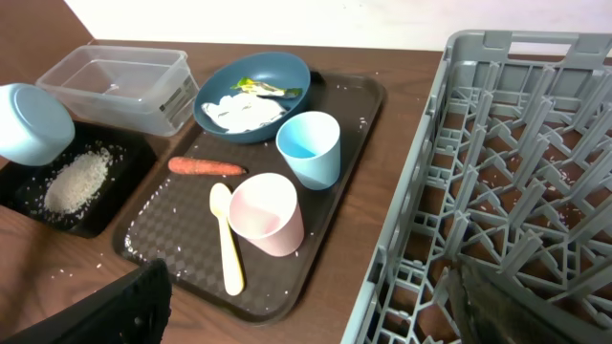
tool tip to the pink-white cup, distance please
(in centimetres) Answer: About 27.9 cm.
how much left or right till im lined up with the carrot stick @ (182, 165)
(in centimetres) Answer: 18.6 cm to the left, roughly.
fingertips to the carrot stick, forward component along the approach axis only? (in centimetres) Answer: 35.8 cm.
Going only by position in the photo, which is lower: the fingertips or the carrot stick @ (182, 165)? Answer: The fingertips are lower in the photo.
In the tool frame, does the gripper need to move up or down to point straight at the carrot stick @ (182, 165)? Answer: Move down.
